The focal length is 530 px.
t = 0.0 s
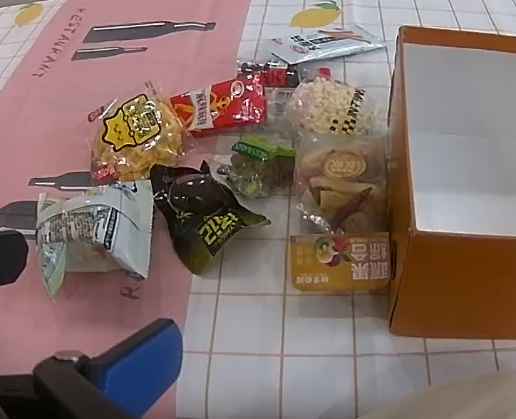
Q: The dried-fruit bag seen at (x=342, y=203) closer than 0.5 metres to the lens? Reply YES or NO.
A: YES
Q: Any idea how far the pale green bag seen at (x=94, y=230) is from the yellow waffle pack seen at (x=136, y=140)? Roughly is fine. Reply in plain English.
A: Approximately 0.12 metres.
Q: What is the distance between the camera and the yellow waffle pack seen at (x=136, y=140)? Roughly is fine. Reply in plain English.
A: Approximately 0.46 metres.
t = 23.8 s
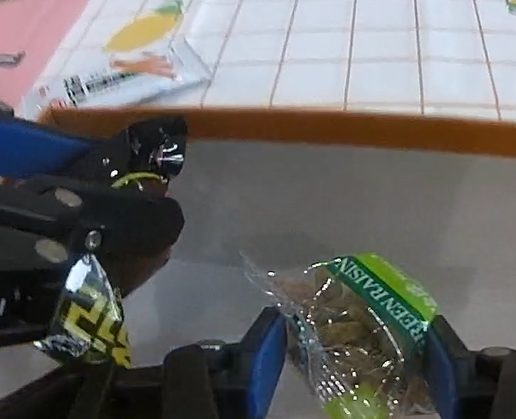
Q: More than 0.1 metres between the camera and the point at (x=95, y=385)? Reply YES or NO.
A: NO
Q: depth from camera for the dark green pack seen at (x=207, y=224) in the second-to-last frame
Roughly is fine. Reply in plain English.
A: The camera is 0.40 metres from the dark green pack seen at (x=207, y=224) in the second-to-last frame.
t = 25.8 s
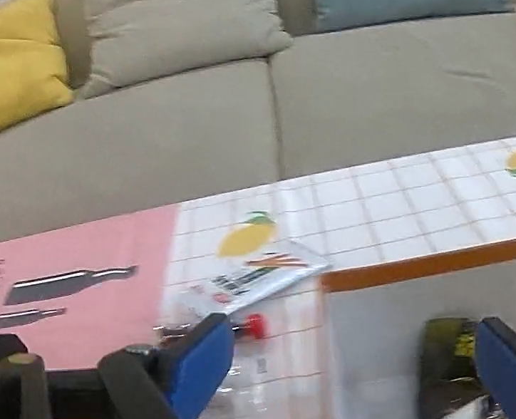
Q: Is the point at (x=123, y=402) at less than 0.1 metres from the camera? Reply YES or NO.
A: YES
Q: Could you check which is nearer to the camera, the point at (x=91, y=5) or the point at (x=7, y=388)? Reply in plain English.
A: The point at (x=7, y=388) is closer.
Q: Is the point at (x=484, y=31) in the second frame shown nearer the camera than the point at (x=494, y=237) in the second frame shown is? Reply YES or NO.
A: NO
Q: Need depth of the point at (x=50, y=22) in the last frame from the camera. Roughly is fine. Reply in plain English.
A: Its depth is about 1.20 metres.
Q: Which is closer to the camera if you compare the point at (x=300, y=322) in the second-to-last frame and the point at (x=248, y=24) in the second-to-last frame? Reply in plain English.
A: Should be the point at (x=300, y=322) in the second-to-last frame.
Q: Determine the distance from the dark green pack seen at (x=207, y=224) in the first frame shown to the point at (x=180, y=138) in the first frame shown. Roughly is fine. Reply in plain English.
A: It comes to 0.10 metres.
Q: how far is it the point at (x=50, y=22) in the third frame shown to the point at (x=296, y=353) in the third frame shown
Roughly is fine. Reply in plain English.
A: Around 1.11 metres.
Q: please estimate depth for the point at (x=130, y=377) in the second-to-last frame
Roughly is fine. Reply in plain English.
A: Maybe 0.09 metres.
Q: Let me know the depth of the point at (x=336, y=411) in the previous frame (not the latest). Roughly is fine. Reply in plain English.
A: I'd say 0.12 metres.
